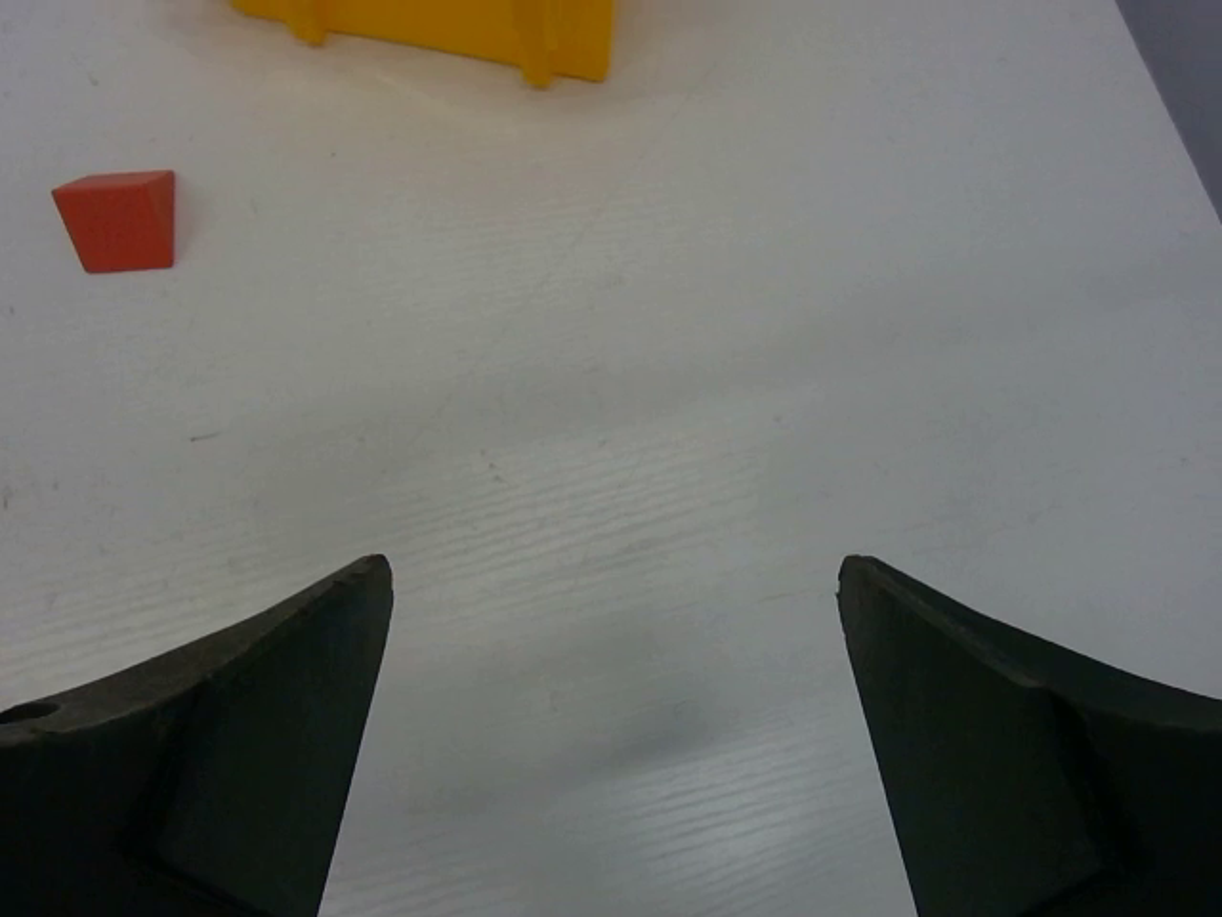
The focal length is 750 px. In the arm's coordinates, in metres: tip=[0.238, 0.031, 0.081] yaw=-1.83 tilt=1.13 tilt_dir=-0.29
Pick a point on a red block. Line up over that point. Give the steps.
Red block: at (117, 214)
Going straight down, the gripper lands at: (605, 600)
Gap right in the image ≈ -0.166 m
Gap up in the image ≈ 0.126 m
Image right, in the arm's axes = (cos(yaw), sin(yaw)) = (cos(-1.83), sin(-1.83)) = (-0.256, -0.967)
Image up, in the arm's axes = (-sin(yaw), cos(yaw)) = (0.967, -0.256)
Move = gap right × image right + gap up × image up = -0.166 × (-0.256, -0.967) + 0.126 × (0.967, -0.256) = (0.164, 0.128) m
Target = tip + move = (0.238, 0.031) + (0.164, 0.128) = (0.402, 0.159) m
Distance to move = √(0.164² + 0.128²) = 0.208 m
Lined up to begin with (within 0.02 m)? 0.208 ≥ 0.02, so no
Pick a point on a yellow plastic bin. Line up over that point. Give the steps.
Yellow plastic bin: at (545, 37)
Going straight down, the gripper lands at: (605, 600)
Gap right in the image ≈ -0.023 m
Gap up in the image ≈ 0.192 m
Image right, in the arm's axes = (cos(yaw), sin(yaw)) = (cos(-1.83), sin(-1.83)) = (-0.256, -0.967)
Image up, in the arm's axes = (-sin(yaw), cos(yaw)) = (0.967, -0.256)
Move = gap right × image right + gap up × image up = -0.023 × (-0.256, -0.967) + 0.192 × (0.967, -0.256) = (0.192, -0.027) m
Target = tip + move = (0.238, 0.031) + (0.192, -0.027) = (0.430, 0.004) m
Distance to move = √(0.192² + (-0.027)²) = 0.194 m
Lined up to begin with (within 0.02 m)? 0.194 ≥ 0.02, so no
